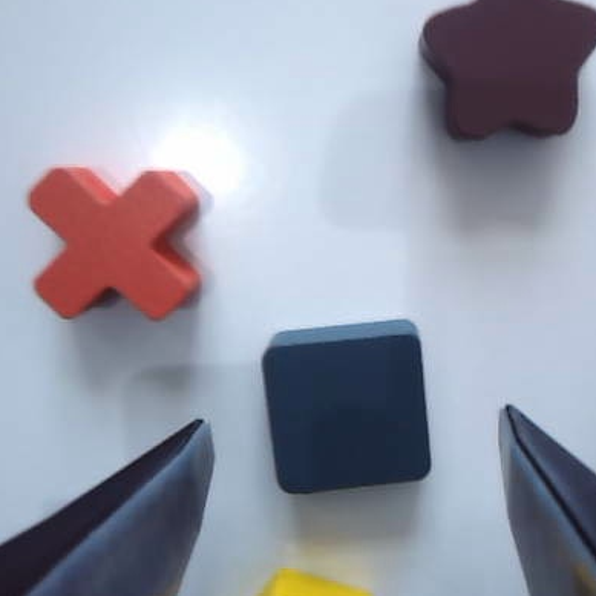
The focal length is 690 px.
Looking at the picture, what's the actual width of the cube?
1.2 in
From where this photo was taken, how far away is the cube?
5.3 in
